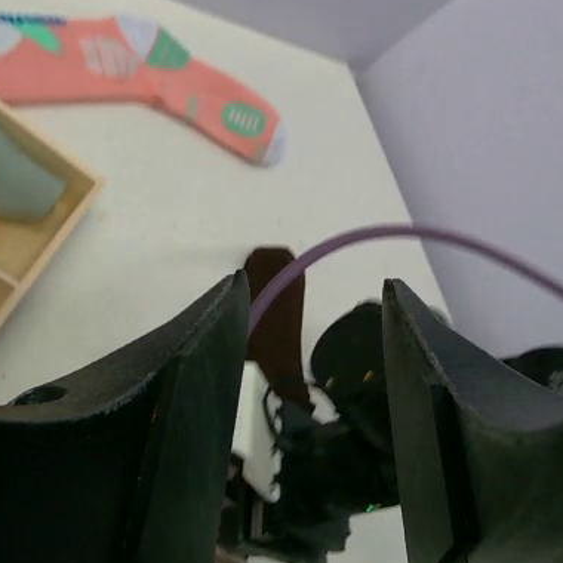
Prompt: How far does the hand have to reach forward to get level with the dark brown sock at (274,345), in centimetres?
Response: about 17.9cm

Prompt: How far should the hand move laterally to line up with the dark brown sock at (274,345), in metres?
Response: 0.056m left

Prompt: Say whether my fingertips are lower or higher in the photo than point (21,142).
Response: lower

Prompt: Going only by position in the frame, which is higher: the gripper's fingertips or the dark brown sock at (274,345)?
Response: the gripper's fingertips

